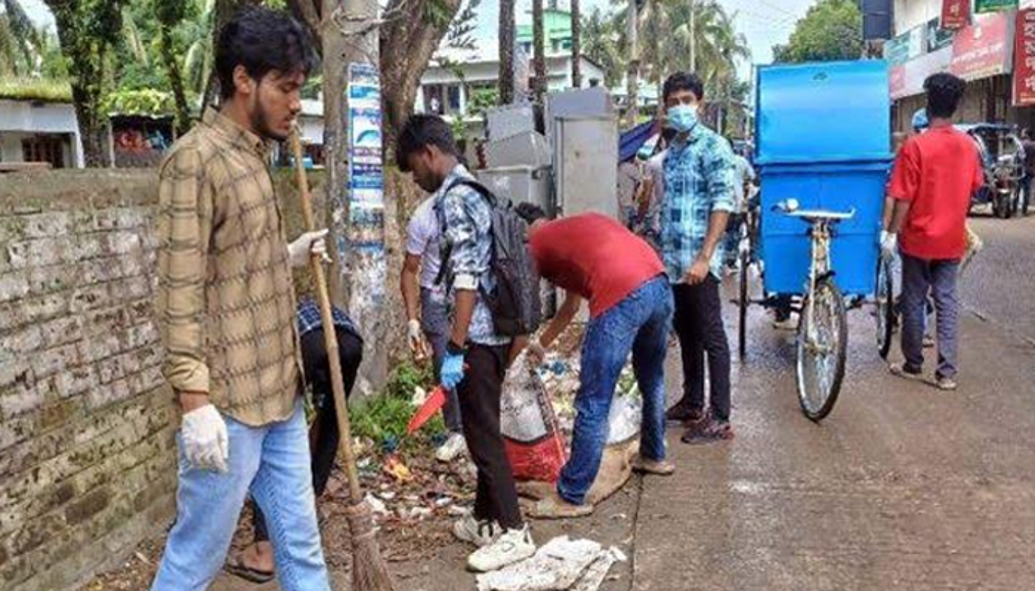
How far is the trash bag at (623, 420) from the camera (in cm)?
523.0
